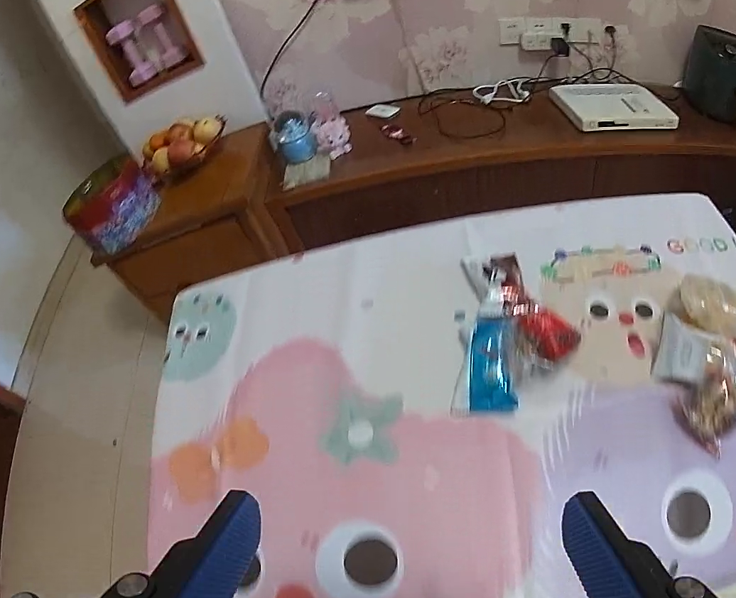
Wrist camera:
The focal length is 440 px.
| the point at 691,466 depth | 246 mm |
| direct distance the point at 235,330–the point at 71,155 | 2468 mm |
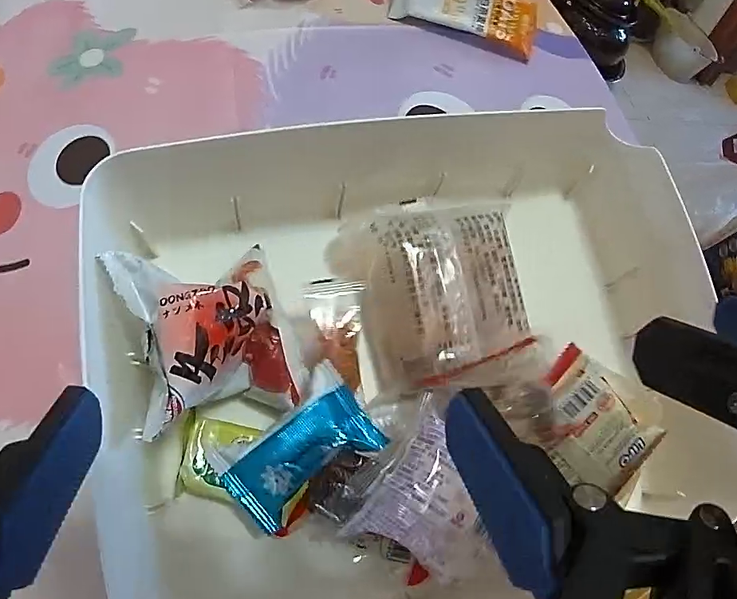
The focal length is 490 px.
| the point at 164,286 depth | 191 mm |
| direct distance the point at 678,310–the point at 336,533 | 230 mm |
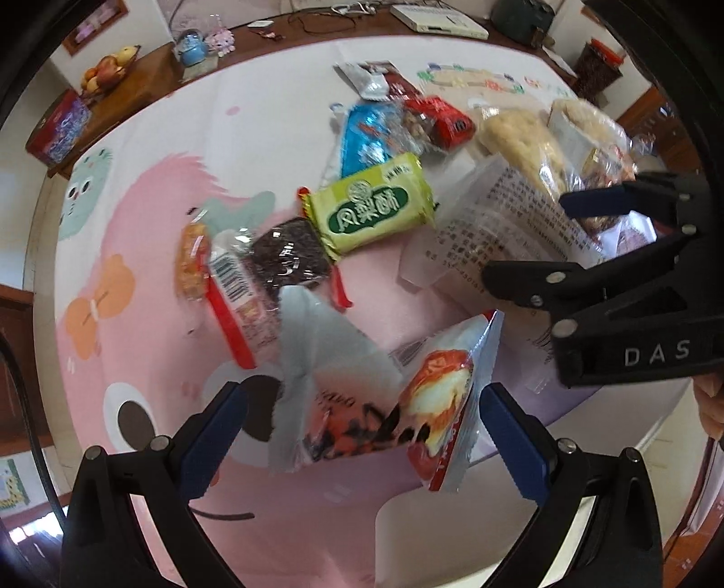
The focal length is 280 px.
| the point at 328,482 depth | 142 mm |
| direct distance the point at 328,482–the point at 328,450 | 71 mm |
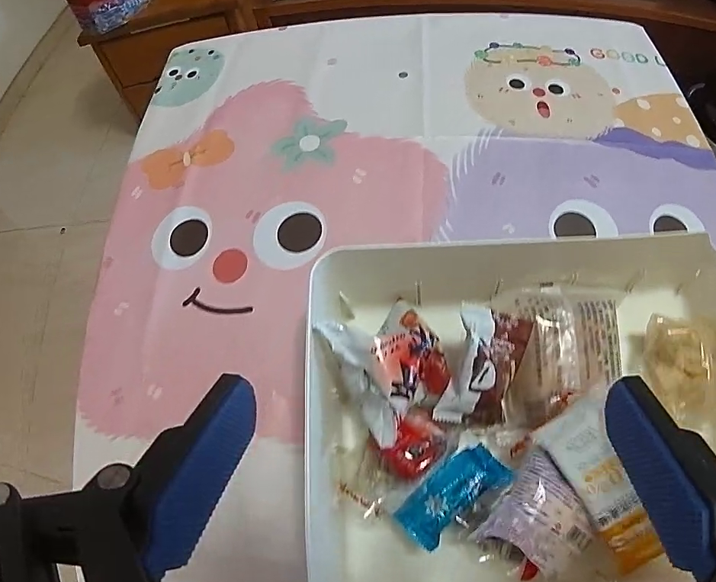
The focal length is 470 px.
| the point at 630,45 depth | 470 mm |
| direct distance the point at 490,62–the point at 666,58 | 1094 mm |
